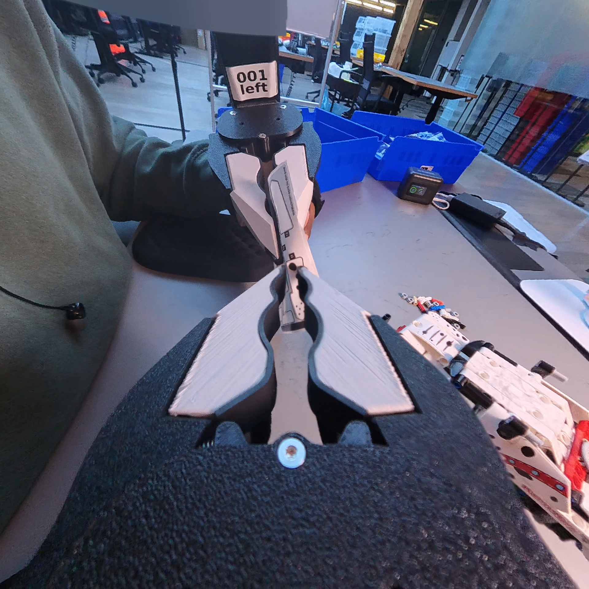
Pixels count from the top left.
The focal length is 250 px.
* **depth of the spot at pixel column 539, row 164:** 360.1 centimeters.
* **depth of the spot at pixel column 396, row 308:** 32.4 centimeters.
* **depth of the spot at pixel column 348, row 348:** 8.2 centimeters.
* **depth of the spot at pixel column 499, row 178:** 335.0 centimeters.
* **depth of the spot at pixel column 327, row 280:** 33.9 centimeters.
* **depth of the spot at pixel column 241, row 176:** 18.4 centimeters.
